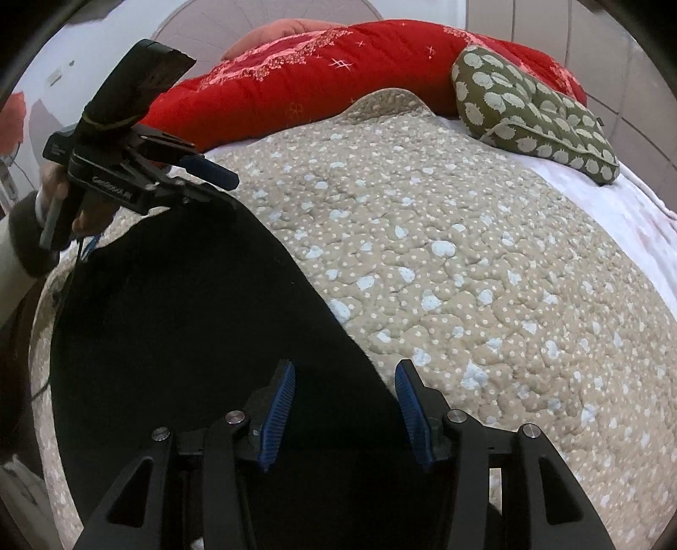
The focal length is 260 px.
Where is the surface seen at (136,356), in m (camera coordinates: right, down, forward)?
(-0.150, 0.041, 0.147)

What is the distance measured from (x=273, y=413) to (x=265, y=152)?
1.115 feet

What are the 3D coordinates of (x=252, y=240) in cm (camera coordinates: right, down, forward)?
(-6.5, -4.5, 18.6)

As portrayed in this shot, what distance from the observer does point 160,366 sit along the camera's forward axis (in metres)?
0.144

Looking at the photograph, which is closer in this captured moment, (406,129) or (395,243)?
(395,243)

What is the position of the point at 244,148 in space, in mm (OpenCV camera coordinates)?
(-140, -224, 320)

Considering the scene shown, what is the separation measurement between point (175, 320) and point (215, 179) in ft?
0.437

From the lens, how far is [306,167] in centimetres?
27.5

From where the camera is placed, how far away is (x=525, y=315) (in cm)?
14.7

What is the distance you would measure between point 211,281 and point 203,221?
6.4 cm

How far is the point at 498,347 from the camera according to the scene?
0.457ft

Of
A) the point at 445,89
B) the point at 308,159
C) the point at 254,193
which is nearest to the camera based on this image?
the point at 254,193

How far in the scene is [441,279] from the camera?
0.555ft

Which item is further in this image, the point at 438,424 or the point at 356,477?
the point at 356,477

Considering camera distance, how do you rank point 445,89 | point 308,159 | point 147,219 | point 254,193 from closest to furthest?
point 147,219 < point 254,193 < point 308,159 < point 445,89

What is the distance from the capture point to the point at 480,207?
207mm

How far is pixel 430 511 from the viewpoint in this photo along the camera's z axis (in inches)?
3.53

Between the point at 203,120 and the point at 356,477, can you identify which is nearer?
the point at 356,477

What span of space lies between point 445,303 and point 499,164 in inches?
10.01

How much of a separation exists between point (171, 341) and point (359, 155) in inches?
11.01

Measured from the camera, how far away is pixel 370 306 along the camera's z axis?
0.537ft

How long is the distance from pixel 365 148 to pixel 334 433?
314 millimetres

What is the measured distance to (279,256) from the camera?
178 mm
